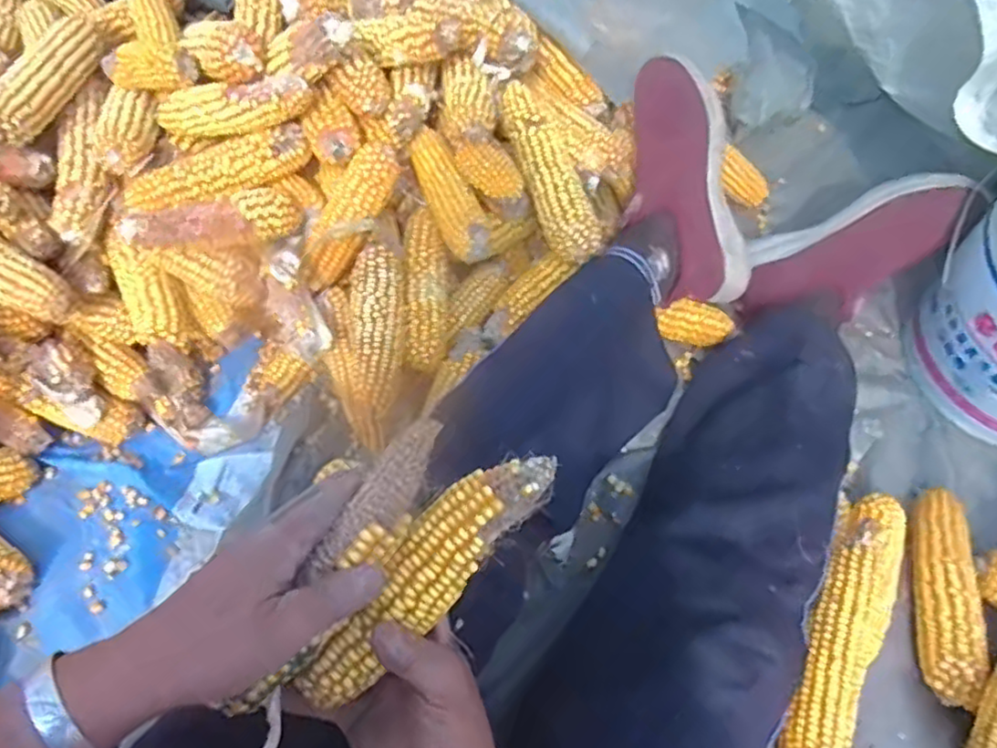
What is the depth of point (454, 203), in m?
0.638
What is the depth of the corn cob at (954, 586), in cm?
60.9
